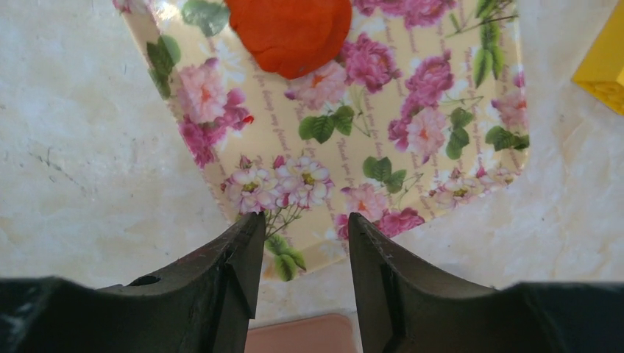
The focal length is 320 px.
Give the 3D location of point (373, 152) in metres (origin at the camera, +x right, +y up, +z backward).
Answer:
(0.041, 0.018, -0.215)

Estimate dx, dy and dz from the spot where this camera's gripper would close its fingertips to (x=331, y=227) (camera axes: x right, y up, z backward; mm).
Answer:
(18, -14, -78)

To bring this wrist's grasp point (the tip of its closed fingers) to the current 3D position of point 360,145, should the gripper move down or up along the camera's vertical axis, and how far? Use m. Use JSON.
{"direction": "up", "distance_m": 0.042}

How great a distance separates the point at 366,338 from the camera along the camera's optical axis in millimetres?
108

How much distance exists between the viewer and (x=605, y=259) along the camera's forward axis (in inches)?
12.06

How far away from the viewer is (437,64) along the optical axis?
0.678ft

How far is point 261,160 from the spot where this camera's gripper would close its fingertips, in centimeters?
6.7

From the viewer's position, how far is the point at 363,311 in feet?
0.374

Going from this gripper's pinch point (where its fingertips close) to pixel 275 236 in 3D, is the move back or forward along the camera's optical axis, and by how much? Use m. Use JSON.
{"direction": "forward", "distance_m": 0.071}

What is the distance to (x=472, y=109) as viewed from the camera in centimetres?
22.4

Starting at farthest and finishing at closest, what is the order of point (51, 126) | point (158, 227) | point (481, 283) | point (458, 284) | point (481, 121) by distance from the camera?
point (481, 283) > point (481, 121) > point (158, 227) > point (51, 126) > point (458, 284)

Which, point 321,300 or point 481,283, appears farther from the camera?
point 481,283

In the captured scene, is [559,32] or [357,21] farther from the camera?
[559,32]

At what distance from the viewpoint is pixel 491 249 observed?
27.1cm

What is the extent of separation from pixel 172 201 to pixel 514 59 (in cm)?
23.9

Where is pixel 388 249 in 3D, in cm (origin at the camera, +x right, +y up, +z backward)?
(2.4, -2.3, -10.1)

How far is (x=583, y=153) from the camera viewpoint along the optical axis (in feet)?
0.852

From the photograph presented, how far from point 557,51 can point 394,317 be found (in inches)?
9.88

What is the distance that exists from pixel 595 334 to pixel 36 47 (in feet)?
0.753

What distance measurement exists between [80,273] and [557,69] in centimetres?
35.8

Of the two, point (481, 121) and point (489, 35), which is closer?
point (489, 35)

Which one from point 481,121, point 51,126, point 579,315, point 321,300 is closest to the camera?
point 579,315

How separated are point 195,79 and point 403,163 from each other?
145 mm

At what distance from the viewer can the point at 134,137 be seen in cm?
18.4

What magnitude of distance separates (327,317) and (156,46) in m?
0.222

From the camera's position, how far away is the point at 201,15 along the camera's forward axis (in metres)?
0.172

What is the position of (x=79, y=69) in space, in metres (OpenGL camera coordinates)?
(-0.125, 0.058, -0.168)
